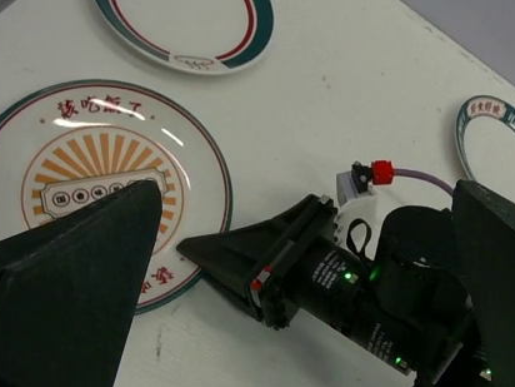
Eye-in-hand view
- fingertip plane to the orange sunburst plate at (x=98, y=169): 6.0 in
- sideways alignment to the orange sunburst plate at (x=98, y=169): left: 7.2 in
